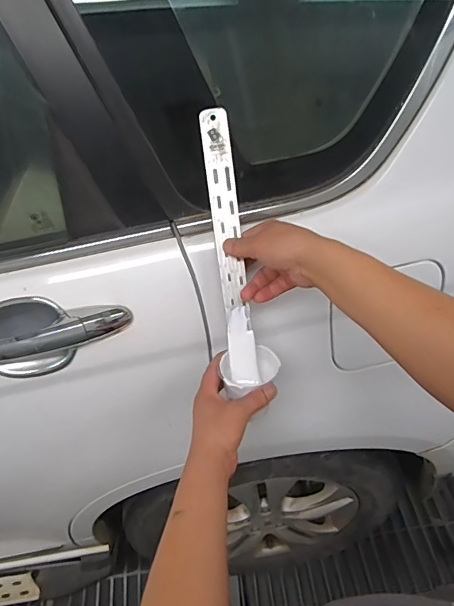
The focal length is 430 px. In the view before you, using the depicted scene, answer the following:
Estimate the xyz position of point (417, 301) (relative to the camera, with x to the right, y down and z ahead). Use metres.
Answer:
(0.166, 0.000, 0.378)

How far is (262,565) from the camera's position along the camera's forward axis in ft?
4.353

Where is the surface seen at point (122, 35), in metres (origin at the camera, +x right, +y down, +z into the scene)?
(-0.206, -0.526, 0.867)

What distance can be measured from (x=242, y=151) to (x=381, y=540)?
4.315 feet

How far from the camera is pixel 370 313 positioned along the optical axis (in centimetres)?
40.7

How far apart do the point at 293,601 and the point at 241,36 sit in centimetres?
163.5

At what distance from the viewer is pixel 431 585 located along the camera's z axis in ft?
4.121

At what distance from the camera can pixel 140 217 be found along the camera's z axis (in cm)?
57.2

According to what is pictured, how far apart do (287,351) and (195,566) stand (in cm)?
47.6

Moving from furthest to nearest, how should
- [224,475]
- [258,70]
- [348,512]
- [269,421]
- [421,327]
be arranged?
[258,70]
[348,512]
[269,421]
[224,475]
[421,327]

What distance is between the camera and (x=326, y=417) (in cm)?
81.6

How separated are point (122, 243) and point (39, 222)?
107 mm

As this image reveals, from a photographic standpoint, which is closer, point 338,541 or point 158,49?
point 158,49

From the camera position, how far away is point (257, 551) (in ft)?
4.057

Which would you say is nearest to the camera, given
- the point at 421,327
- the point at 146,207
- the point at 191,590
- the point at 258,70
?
the point at 191,590

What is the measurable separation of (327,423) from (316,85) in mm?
953

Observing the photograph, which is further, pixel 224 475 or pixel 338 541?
pixel 338 541

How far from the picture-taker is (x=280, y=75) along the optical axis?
50.15 inches

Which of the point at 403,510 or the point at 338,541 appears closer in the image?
the point at 338,541

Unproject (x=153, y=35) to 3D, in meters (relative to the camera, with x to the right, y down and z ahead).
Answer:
(-0.148, -0.533, 0.879)

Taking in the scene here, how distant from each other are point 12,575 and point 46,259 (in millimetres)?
990

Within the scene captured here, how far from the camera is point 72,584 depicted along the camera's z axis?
3.699 ft

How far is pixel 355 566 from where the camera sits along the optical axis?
1.299m
